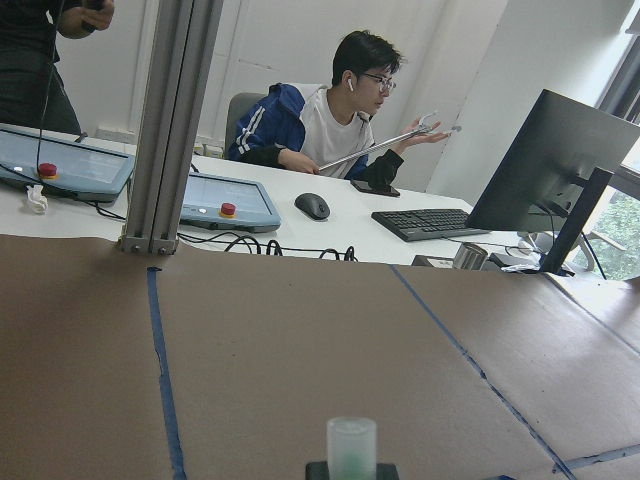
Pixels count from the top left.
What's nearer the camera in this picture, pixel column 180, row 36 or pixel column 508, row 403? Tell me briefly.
Closer: pixel column 180, row 36
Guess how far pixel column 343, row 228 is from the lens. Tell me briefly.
About 116.2 cm.
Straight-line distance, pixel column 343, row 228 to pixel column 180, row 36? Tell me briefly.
73.0 cm or so.
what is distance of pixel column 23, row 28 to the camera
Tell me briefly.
It's 126.8 cm away.
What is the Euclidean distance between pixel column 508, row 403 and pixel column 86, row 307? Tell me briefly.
Somewhere around 50.2 cm.
